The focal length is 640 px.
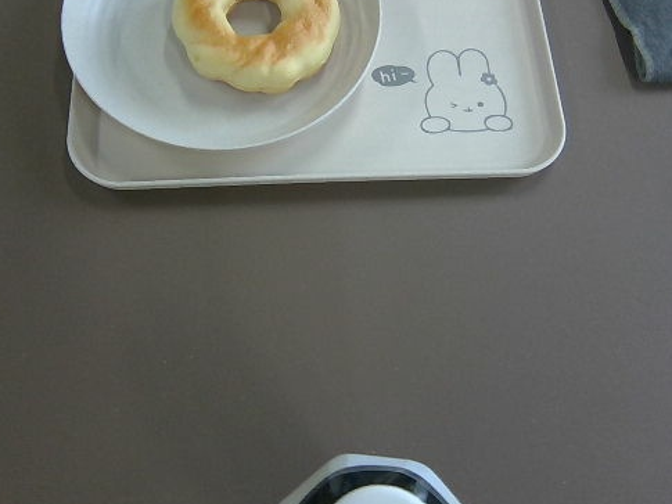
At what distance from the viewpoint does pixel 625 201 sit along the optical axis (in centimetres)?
40.3

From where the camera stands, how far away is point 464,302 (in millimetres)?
377

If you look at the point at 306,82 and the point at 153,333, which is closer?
the point at 153,333

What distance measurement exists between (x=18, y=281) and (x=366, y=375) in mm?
204

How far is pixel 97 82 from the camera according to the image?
0.388m

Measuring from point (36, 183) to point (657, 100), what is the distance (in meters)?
0.401

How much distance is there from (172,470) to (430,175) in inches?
8.63

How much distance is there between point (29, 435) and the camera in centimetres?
34.2

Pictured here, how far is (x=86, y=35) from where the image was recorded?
0.399m

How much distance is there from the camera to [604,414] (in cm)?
36.1

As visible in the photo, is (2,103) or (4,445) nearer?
(4,445)

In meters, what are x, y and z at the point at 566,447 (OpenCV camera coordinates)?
(0.125, 0.106, 0.354)

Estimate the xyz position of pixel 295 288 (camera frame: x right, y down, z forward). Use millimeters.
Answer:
(-23, 21, 374)

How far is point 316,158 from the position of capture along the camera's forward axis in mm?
397

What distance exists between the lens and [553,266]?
387 millimetres

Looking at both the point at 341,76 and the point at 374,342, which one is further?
the point at 341,76

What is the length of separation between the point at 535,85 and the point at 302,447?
27.2 cm

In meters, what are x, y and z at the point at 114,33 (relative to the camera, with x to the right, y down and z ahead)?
(-0.144, -0.142, 0.413)

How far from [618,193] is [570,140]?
1.77 inches

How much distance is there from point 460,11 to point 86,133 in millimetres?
261

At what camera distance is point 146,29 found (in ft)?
1.367
